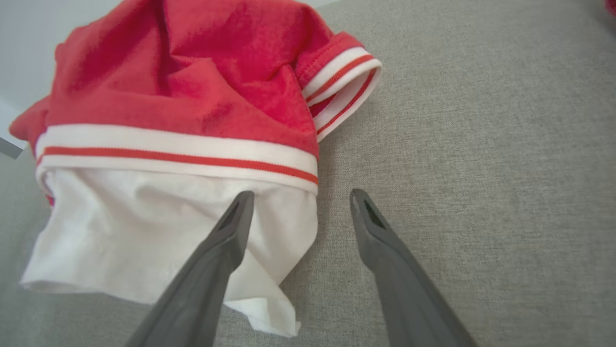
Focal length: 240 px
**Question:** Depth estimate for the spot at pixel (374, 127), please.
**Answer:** Roughly 16.5 cm.

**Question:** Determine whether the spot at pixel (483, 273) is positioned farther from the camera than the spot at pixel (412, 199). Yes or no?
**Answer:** no

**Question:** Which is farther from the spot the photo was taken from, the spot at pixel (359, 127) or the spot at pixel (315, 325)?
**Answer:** It's the spot at pixel (359, 127).

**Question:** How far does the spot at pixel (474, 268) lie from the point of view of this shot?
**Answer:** Roughly 10.8 cm from the viewpoint.

